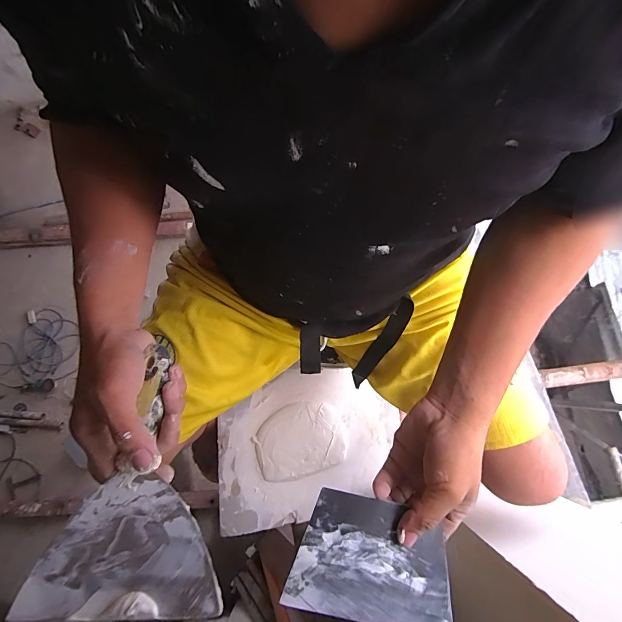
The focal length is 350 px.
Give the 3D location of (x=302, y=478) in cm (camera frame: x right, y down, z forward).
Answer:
(-2.1, 38.7, 81.5)

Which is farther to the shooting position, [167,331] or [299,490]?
[299,490]

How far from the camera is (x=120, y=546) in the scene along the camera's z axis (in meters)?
0.254

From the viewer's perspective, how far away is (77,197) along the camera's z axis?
1.073 feet

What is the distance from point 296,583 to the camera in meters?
0.308

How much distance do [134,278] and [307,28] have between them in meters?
0.262

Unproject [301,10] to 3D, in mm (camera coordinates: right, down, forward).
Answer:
(-4, -120, 143)

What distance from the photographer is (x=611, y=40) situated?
15.0 centimetres

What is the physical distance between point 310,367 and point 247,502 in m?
0.531

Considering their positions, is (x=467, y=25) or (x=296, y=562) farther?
(x=296, y=562)

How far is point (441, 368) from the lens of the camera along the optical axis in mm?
360

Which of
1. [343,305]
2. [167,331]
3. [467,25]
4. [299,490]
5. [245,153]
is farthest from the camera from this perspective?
[299,490]

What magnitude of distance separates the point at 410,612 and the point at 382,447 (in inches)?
22.77

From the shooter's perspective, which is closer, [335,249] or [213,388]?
[335,249]

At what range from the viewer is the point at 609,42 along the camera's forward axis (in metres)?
0.151

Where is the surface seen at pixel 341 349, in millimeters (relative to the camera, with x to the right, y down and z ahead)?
(46, 60, 552)

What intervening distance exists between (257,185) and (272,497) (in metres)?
0.762

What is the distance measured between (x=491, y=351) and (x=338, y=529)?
214 millimetres

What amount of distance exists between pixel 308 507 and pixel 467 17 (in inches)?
34.50

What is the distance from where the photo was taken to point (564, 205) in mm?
282

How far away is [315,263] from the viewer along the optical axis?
32.2cm

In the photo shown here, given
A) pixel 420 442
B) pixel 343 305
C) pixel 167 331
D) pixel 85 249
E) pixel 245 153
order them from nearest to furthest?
pixel 245 153 → pixel 85 249 → pixel 420 442 → pixel 343 305 → pixel 167 331

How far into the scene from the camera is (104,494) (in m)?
0.268
